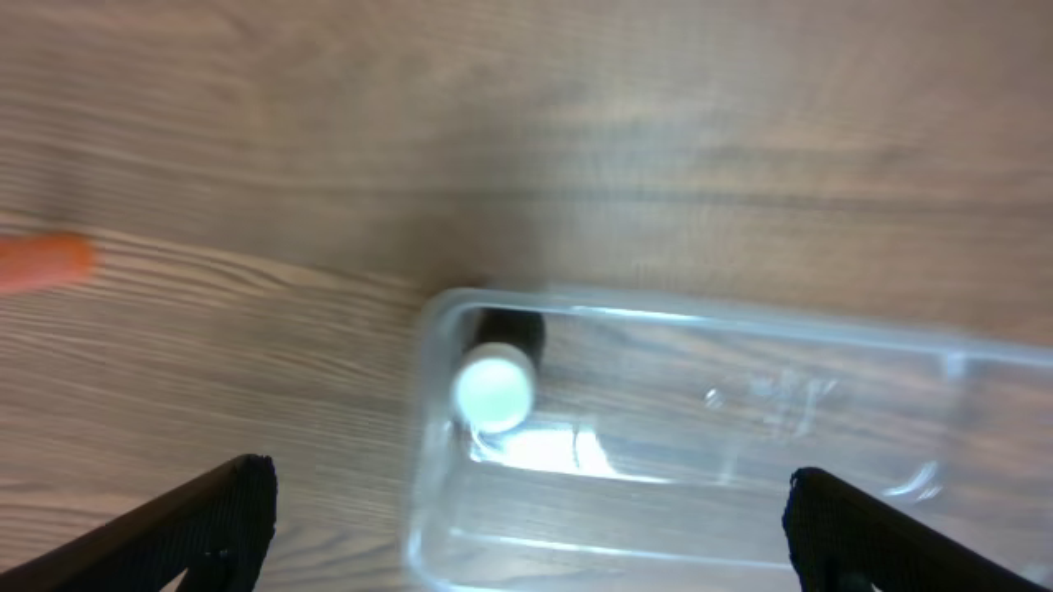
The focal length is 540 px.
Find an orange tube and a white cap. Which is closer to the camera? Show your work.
Orange tube: pixel (50, 260), depth ≈ 27.3 cm
White cap: pixel (496, 375), depth ≈ 19.3 cm
Compare the depths: 19.3 < 27.3
Closer: white cap
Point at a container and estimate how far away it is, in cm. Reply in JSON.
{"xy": [708, 395], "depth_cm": 31.7}
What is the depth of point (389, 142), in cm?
29.0
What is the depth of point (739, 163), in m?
0.295
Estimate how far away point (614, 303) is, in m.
0.307
